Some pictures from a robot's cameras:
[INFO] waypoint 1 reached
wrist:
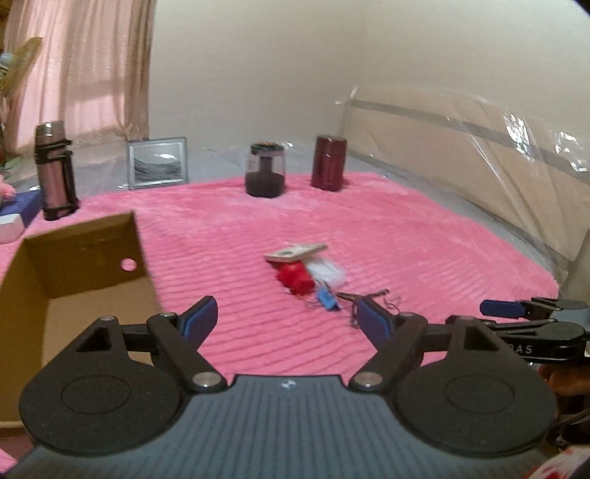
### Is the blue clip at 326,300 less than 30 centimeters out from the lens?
no

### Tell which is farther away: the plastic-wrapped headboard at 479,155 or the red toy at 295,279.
the plastic-wrapped headboard

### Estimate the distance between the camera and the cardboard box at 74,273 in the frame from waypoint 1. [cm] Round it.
35 centimeters

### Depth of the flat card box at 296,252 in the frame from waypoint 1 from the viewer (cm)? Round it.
48 centimeters

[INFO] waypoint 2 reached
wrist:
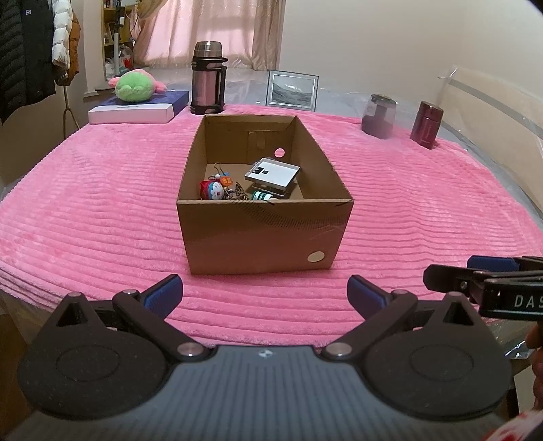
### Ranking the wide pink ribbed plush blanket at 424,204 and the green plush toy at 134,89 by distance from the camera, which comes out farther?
the green plush toy

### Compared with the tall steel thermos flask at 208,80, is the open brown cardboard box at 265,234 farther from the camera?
no

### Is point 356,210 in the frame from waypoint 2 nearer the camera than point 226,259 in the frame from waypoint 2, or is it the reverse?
point 226,259 in the frame from waypoint 2

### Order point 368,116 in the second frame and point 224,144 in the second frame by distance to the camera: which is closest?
point 224,144 in the second frame

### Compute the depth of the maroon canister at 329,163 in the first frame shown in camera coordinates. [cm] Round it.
91 centimeters

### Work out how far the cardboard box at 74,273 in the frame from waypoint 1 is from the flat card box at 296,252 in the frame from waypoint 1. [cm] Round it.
39 centimeters

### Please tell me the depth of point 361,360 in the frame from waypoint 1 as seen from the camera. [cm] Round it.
33 centimeters

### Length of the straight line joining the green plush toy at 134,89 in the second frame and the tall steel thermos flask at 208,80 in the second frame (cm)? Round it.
28 centimeters

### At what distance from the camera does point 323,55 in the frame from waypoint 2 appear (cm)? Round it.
135 centimeters

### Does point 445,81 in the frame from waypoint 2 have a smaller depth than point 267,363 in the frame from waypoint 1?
no

